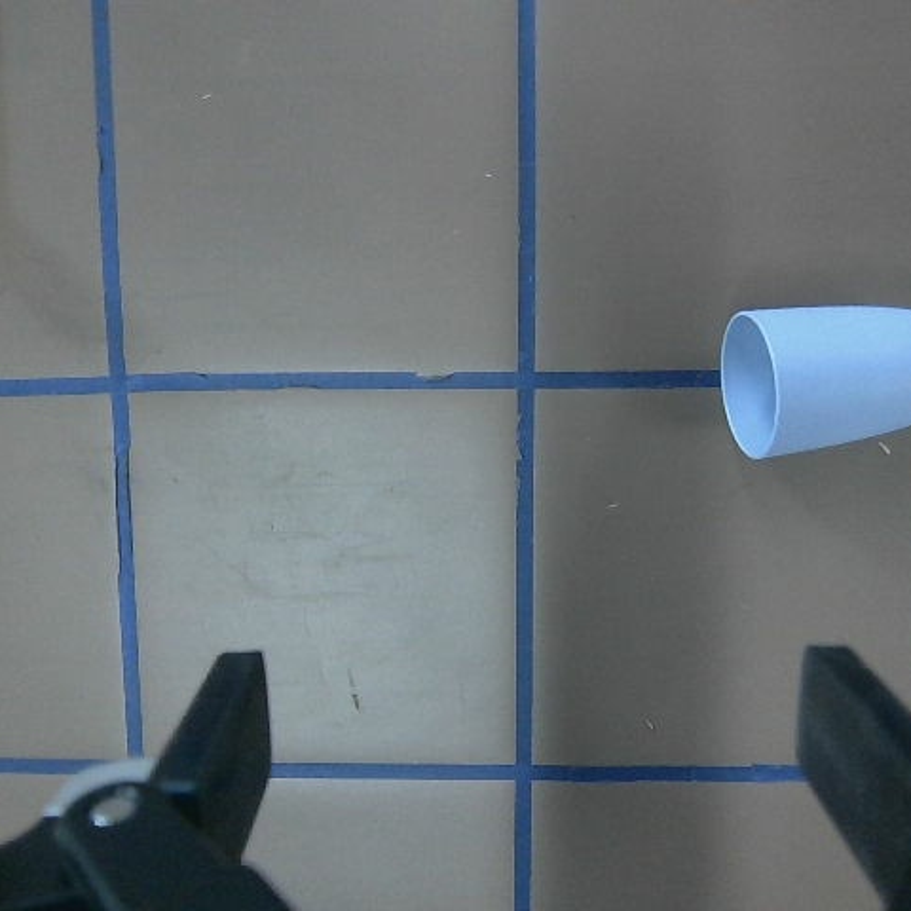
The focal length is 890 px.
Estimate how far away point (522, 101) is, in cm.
49.4
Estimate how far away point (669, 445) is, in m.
0.51
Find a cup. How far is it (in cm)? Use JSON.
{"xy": [815, 378], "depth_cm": 43.2}
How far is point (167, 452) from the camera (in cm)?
52.4
